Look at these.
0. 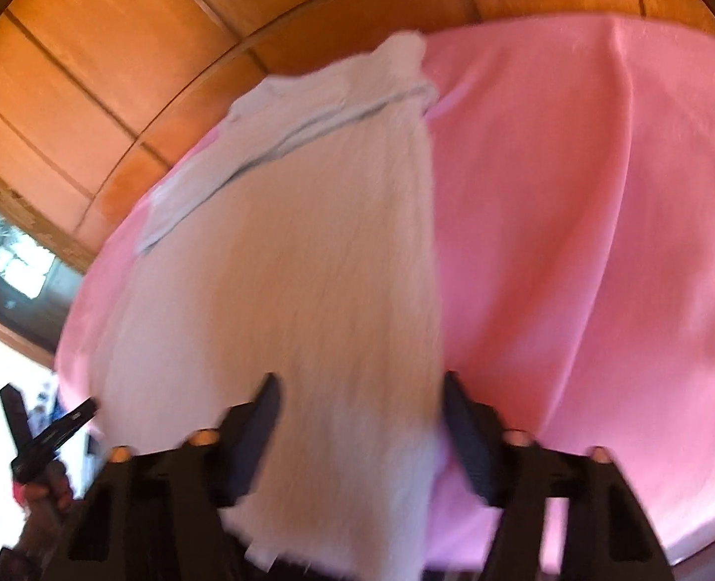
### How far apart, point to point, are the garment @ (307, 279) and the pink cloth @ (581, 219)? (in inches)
6.1

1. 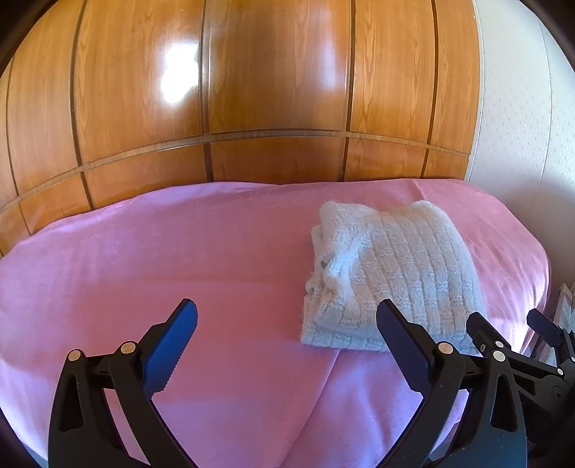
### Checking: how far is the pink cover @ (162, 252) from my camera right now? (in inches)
12.8

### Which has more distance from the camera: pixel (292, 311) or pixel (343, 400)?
pixel (292, 311)

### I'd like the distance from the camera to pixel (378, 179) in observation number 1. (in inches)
27.5

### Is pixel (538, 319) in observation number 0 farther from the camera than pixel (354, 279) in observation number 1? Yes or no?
No.

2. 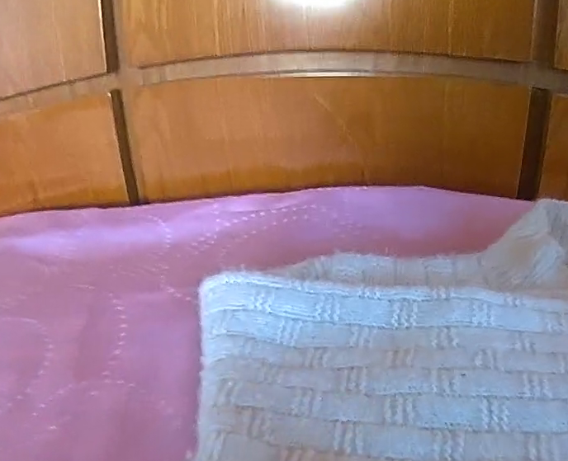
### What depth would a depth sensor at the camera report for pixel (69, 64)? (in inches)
17.8

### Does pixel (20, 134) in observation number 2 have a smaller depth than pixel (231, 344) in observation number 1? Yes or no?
No.

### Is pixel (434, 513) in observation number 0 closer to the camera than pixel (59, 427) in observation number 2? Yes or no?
Yes.

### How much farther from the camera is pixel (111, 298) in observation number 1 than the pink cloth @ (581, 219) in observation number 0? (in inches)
4.8

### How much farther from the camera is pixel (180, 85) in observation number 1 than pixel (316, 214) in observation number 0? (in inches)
6.9

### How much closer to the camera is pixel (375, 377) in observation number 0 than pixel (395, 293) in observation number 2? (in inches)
4.5

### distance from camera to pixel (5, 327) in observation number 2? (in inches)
12.1

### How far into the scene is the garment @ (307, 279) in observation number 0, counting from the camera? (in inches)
7.1

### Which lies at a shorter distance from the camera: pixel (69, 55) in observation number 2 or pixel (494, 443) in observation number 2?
pixel (494, 443) in observation number 2

